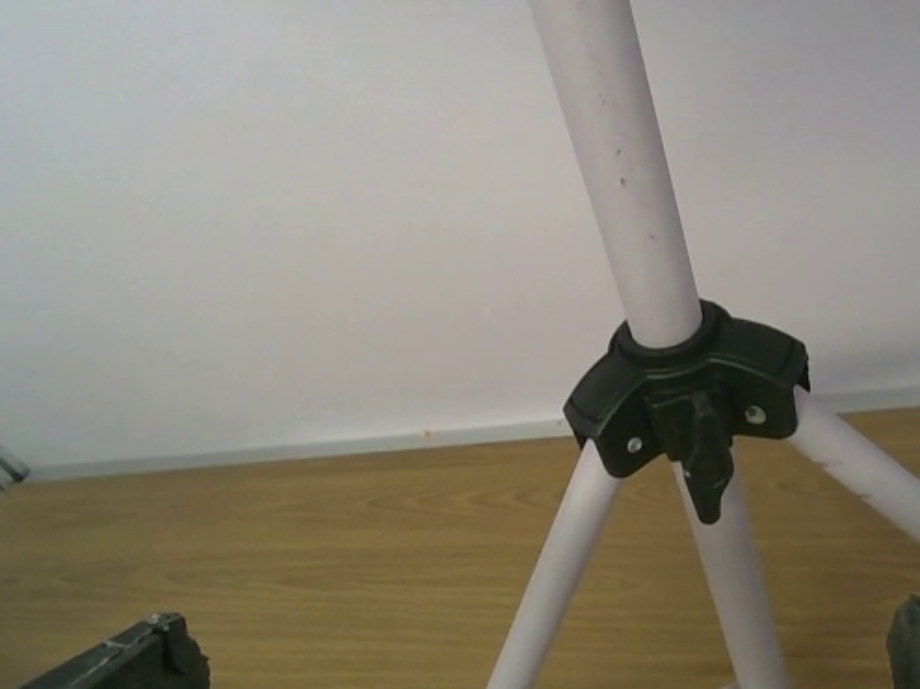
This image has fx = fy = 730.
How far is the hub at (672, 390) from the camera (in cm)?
19.0
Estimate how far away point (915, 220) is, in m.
0.419
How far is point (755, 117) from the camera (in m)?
0.399
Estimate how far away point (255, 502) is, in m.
0.626
